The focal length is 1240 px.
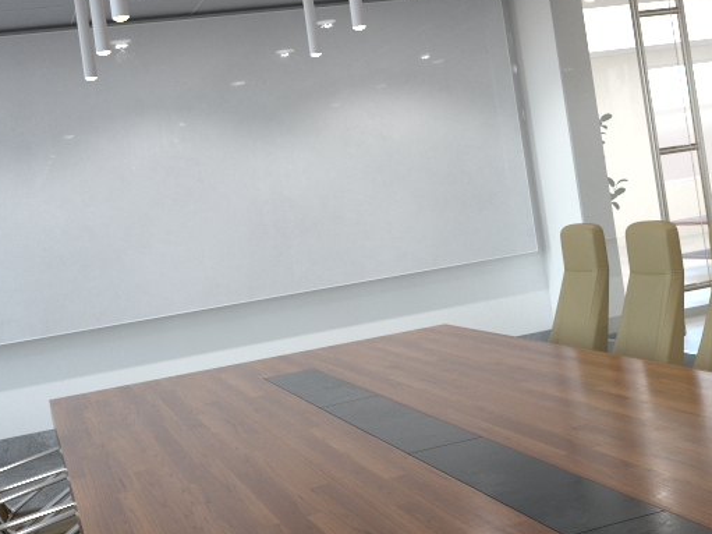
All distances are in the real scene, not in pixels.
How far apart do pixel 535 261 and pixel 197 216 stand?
3.26 m

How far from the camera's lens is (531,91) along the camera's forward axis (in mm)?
11391

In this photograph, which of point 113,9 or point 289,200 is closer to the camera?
point 113,9

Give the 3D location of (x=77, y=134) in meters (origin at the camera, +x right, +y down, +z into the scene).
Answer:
(-2.29, -1.10, 10.41)

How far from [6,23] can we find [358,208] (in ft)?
10.8

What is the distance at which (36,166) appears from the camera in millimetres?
10328

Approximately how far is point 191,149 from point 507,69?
3.03m

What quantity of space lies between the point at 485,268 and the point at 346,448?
7408 millimetres

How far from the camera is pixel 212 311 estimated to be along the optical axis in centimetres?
1093

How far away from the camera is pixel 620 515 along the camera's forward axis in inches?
117

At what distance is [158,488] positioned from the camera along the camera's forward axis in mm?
4179

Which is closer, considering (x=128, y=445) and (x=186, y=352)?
(x=128, y=445)

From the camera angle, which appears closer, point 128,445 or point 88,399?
point 128,445

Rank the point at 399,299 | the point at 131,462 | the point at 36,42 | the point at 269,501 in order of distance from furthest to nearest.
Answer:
the point at 399,299 → the point at 36,42 → the point at 131,462 → the point at 269,501

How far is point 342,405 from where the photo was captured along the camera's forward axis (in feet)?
17.1

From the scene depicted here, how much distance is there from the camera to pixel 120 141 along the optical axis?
10494 millimetres

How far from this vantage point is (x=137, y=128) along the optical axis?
10.5 metres

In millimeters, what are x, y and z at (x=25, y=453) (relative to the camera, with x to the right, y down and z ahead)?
(-2685, 1514, 10551)

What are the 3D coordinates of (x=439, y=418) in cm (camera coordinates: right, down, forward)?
(31, 55, 456)

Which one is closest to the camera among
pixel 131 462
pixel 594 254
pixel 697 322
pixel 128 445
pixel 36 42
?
pixel 131 462

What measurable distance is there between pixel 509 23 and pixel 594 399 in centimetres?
773

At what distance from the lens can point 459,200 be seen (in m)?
11.3

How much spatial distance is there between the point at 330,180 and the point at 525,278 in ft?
7.09
